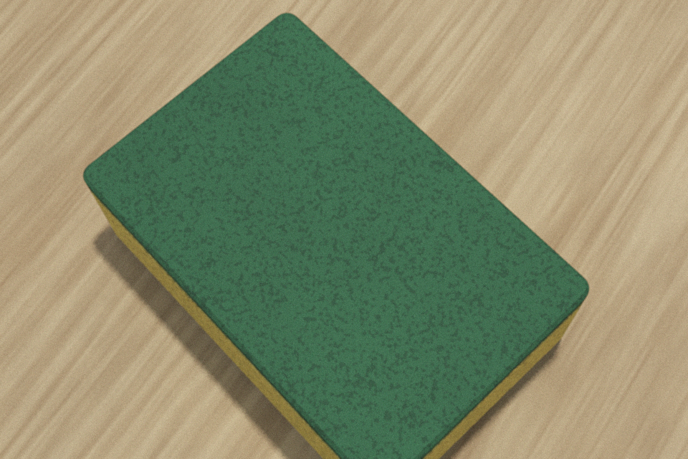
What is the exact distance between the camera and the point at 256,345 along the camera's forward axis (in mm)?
244

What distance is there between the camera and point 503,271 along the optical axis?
0.821 feet

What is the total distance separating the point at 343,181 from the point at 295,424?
6.3cm

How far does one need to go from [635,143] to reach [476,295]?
0.09 meters

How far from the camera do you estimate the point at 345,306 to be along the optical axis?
0.25m

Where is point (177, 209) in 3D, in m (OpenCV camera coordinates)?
(-0.041, -0.005, 0.258)

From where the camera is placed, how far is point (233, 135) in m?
0.27

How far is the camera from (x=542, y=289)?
248mm

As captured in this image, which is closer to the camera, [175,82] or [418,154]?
[418,154]

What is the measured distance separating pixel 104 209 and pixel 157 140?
0.075 ft

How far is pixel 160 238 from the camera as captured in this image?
25.5 centimetres

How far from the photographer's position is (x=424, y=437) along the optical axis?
23.5 cm

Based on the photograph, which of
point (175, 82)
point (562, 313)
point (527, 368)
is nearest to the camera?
point (562, 313)

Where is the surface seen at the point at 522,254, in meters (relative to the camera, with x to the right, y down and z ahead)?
(0.043, 0.006, 0.252)

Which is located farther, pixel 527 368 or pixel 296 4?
pixel 296 4

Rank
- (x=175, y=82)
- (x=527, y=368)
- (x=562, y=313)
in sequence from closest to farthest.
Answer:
(x=562, y=313) → (x=527, y=368) → (x=175, y=82)

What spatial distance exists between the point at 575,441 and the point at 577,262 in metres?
0.05

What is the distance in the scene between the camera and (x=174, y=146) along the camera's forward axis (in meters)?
0.27

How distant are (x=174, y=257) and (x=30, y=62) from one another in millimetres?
104

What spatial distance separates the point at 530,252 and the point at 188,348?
97mm

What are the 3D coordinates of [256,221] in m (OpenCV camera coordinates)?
(-0.022, -0.002, 0.256)

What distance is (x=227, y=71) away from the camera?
27.3 centimetres
